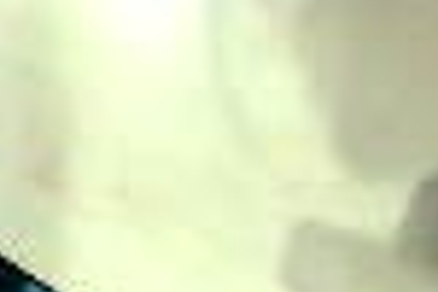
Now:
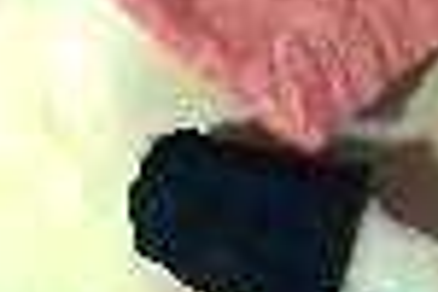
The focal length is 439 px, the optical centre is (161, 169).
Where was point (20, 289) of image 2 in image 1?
[199, 286]
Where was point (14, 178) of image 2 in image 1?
[196, 211]
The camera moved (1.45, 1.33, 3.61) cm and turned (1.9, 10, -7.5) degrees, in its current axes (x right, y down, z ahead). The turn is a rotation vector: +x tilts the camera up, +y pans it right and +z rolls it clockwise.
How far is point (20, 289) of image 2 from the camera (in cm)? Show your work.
Same point in image 1: (199, 286)
Lens distortion: too large to triangulate
Estimated depth ≈ 9.1 cm
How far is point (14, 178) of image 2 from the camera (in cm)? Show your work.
Same point in image 1: (196, 211)
Lens distortion: small
Without the rotation = (196, 211) rotated by (-1.9, -10, 7.5) degrees = (113, 225)
Parallax in x = 113 − 14 = 99 px
Pixels from centre = 113 − 161 = -48 px
Depth = (focal length × move right − pixels from centre × move ahead) / parallax = (439 × 1.45 − (-48) × 3.61) / 99 = (636.55 − (-173.28)) / 99 = 809.83 / 99 = 8.2 cm
